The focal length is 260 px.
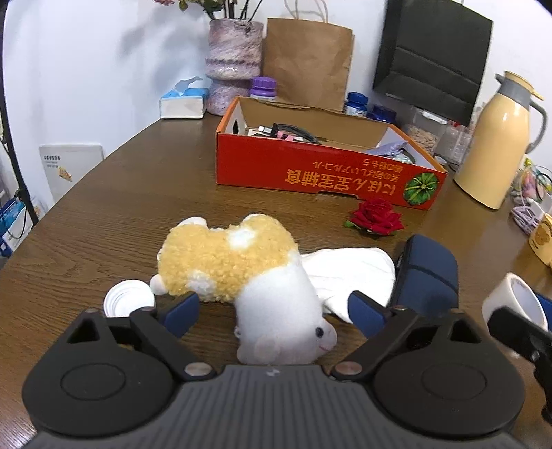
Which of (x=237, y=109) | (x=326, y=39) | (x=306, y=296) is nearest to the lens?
(x=306, y=296)

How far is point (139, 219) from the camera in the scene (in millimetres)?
256

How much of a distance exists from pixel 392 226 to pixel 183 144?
357mm

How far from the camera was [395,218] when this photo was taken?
0.275 m

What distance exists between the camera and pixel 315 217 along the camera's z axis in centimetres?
29.9

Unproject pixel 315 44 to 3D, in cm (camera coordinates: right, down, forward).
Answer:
(9.4, -42.6, 47.3)

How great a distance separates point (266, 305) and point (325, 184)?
21.7 cm

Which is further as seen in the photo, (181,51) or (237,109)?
(181,51)

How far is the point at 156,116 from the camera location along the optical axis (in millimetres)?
684

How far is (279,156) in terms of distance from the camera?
29.7 centimetres

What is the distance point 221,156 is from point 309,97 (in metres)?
0.373

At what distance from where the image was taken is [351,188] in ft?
1.082

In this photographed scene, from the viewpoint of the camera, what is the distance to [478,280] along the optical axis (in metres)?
0.252

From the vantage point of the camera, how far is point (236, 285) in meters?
0.164

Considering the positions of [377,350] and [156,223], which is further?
[156,223]

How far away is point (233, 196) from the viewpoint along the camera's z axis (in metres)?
0.309

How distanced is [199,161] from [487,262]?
463 mm

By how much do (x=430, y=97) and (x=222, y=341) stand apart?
644 mm

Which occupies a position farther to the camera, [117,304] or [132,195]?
[132,195]

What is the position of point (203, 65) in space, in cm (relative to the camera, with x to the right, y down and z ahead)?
(-19.4, -45.2, 58.2)

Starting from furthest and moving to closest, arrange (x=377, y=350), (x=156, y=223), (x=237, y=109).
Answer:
(x=237, y=109) → (x=156, y=223) → (x=377, y=350)

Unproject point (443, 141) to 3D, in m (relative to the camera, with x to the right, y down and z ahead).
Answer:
(0.523, -0.275, 0.638)

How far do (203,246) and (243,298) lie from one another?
44mm
